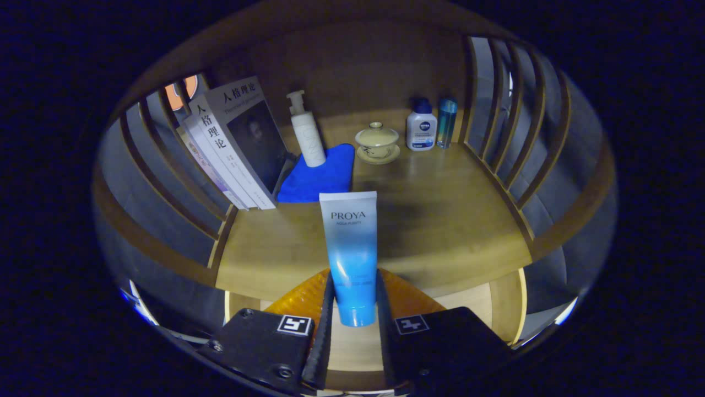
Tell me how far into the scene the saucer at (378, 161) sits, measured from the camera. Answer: 320 mm.
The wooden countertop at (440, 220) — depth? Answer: 232 mm.
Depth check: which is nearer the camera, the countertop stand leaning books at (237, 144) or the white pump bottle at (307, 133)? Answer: The countertop stand leaning books.
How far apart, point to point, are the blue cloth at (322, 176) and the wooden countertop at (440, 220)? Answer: 208 mm.
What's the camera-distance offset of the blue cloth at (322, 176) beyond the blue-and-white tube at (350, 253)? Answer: 182 mm.
